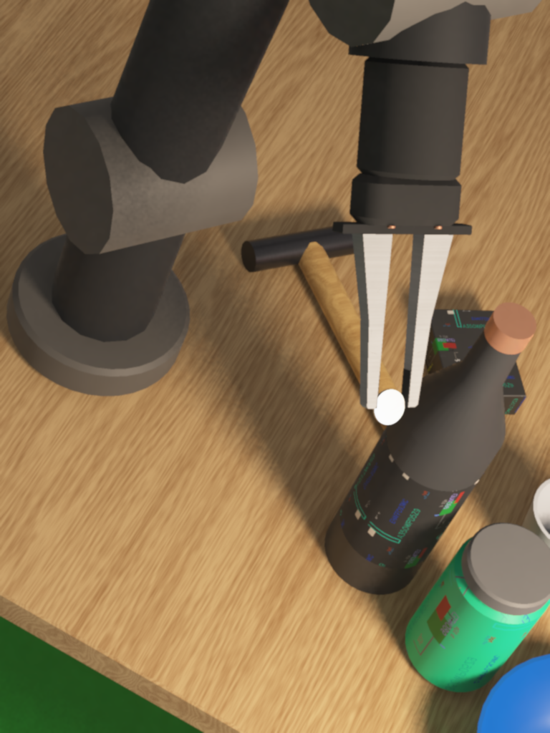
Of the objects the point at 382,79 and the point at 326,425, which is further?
the point at 326,425

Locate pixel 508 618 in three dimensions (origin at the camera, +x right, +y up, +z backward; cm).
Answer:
(16.3, -17.6, -139.7)

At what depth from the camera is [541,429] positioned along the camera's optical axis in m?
1.66

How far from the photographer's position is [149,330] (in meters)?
1.56

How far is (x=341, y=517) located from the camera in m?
1.50

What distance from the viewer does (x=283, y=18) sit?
1860 millimetres

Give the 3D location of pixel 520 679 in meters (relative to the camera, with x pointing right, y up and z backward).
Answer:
(0.180, -0.229, -1.462)

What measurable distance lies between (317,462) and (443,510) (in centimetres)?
17.4

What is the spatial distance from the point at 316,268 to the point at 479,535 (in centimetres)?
33.9

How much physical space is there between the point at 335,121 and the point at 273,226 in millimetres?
149

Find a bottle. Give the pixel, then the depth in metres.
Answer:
[427,462], 1.381 metres

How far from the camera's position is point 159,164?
1376mm

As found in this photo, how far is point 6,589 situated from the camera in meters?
1.43

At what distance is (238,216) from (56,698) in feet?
2.66

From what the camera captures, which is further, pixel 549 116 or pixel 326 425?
pixel 549 116

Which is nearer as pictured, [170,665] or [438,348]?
[170,665]

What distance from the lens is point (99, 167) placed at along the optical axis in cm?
137.5

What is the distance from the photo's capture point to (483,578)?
1389mm
